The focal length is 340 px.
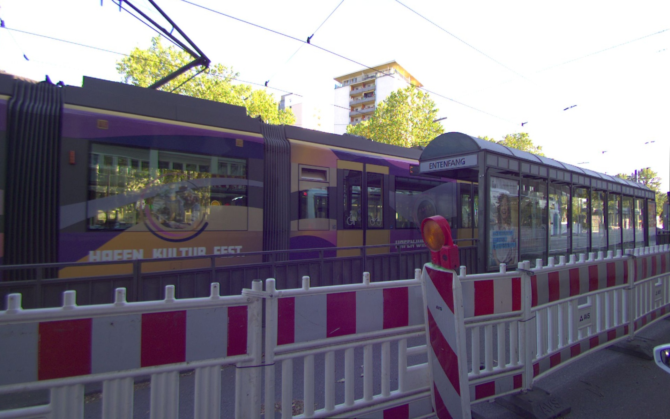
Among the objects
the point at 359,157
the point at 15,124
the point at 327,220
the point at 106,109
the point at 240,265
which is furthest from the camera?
the point at 359,157

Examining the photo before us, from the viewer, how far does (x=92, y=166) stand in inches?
197

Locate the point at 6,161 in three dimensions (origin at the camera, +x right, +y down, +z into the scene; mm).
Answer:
(-4232, -622, 4388)

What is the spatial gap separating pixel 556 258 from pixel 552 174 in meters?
6.47

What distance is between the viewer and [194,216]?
5.64 metres

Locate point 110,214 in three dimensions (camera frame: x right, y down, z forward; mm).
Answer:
(-3312, 36, 5016)

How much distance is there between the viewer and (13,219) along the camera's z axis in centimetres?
443

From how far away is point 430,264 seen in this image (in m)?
5.85

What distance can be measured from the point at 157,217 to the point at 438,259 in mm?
4648

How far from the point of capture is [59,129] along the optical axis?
4.71 metres

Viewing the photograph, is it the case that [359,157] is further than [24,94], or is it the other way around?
[359,157]

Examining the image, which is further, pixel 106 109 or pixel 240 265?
pixel 240 265

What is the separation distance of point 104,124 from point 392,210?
5915mm

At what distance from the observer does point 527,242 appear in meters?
12.3

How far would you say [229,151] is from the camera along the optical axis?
6022 mm

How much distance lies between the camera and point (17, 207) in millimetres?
4467

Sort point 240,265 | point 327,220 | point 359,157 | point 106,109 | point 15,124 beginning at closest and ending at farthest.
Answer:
point 15,124 → point 106,109 → point 240,265 → point 327,220 → point 359,157

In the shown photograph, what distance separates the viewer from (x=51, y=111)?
15.2 feet

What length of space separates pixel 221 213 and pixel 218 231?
291mm

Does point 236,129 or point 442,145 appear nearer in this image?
point 236,129

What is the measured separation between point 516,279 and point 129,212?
7.47 m

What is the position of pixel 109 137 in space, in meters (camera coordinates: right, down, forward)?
(-3.33, -1.04, 5.01)

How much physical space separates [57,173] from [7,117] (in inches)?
104
